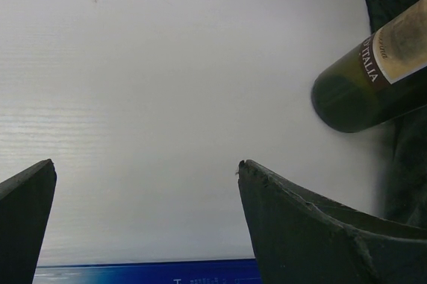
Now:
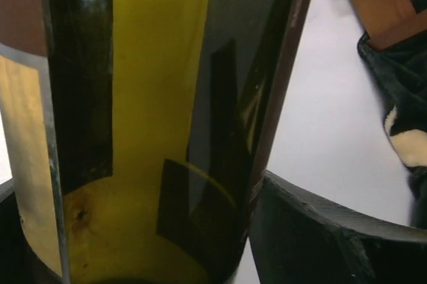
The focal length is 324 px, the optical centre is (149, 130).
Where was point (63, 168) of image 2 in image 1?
moved
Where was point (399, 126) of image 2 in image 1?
hidden
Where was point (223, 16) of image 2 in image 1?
out of view
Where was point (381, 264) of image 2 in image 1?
on the gripper
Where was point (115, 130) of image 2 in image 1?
out of view
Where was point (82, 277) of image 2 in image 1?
out of view
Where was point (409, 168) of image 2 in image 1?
hidden
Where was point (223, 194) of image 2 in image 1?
moved
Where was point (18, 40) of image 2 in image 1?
out of view
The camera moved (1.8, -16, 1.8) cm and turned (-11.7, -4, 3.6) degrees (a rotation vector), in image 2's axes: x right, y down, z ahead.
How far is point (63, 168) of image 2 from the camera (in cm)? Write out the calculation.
Match in image 1: it moved, so can't triangulate
Depth: about 6.9 cm
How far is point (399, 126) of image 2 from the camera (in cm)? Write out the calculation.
Match in image 1: hidden, so can't triangulate
Depth: about 29.9 cm
